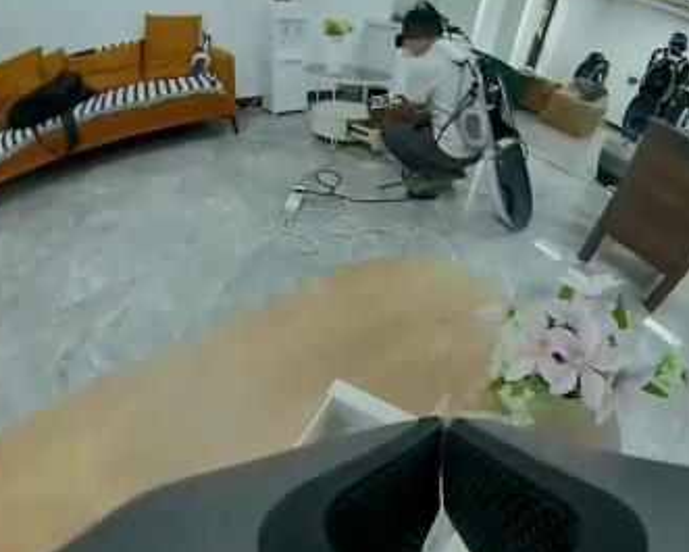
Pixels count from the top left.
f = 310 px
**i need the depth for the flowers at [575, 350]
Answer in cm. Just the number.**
21.4

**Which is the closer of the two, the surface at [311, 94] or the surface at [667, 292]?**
surface at [667, 292]

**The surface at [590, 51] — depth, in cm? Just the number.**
405.9

